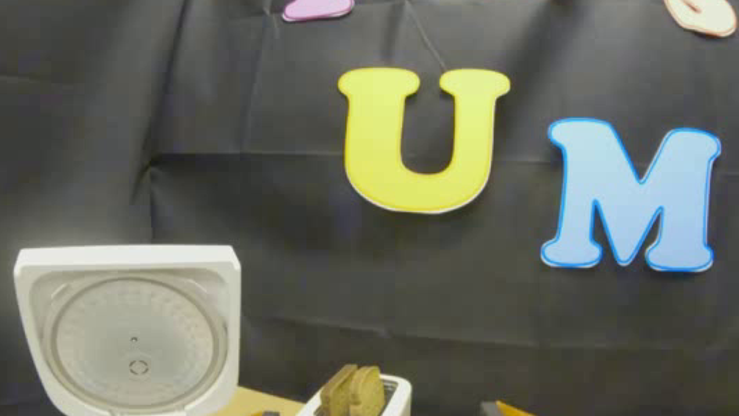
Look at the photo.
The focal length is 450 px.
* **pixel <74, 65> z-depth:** 33.2 inches
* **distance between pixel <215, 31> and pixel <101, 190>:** 22.9 inches
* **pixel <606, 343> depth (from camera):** 29.8 inches
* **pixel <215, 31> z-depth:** 43.4 inches
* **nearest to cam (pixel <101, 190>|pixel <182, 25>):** pixel <101, 190>
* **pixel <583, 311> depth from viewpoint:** 30.6 inches
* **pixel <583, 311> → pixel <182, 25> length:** 53.1 inches
